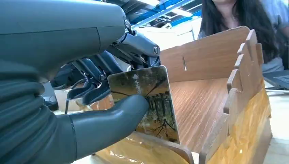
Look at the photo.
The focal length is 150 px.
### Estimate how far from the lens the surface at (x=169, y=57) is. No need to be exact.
11 in

